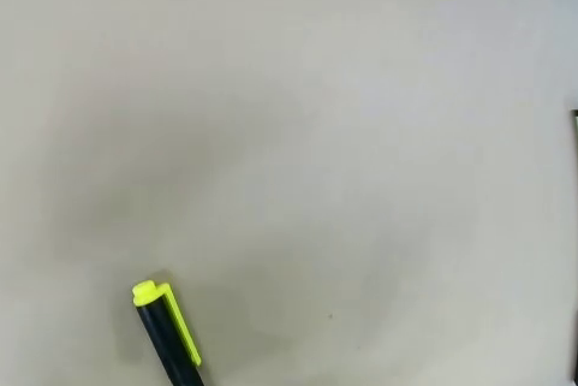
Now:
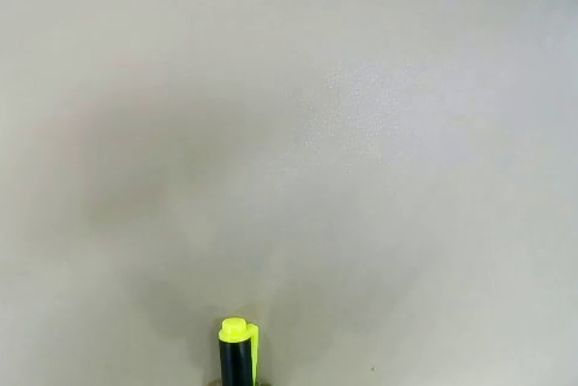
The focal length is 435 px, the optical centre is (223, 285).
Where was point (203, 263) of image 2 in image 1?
[157, 222]
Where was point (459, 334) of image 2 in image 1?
[418, 280]
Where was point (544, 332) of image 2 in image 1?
[510, 276]
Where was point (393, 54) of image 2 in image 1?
[322, 13]
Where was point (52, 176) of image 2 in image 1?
[16, 153]
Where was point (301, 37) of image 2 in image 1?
[232, 7]
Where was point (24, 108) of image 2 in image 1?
out of view
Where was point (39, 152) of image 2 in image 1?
[3, 133]
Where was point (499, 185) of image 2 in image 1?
[442, 129]
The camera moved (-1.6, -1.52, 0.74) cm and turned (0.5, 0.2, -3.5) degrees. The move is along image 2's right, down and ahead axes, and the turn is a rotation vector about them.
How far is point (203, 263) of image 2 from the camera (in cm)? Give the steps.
In image 1: (157, 222)
Lens distortion: small
With the camera's turn undone = (157, 222) rotated by (-0.5, -0.2, 3.5) degrees = (159, 222)
Shift in x = 159 - 203 = -44 px
Pixels from centre = 159 - 223 = -64 px
Depth = (focal length * move right - pixels from centre * move ahead) / shift = (435 * (-1.6) - (-64) * 0.74) / (-44) = (-696 - (-47.36)) / (-44) = -648.64 / (-44) = 14.7 cm
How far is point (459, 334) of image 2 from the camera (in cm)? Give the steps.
In image 1: (418, 280)
Lens distortion: too large to triangulate
Depth by eye: about 15.1 cm
